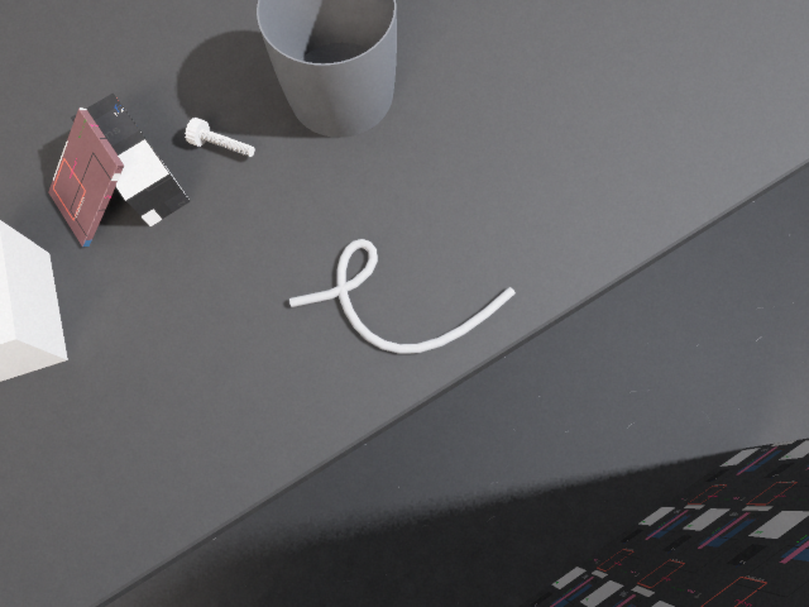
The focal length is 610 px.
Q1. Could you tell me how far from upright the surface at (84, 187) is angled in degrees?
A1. 46

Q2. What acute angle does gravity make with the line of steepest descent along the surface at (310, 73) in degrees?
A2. 0

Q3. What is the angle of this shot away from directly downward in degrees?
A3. 18

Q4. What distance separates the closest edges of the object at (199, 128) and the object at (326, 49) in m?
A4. 0.041

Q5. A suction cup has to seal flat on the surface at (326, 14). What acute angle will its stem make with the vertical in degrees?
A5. 87

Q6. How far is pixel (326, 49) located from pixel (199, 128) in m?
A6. 0.118

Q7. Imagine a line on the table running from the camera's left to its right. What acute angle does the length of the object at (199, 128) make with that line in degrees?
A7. 22

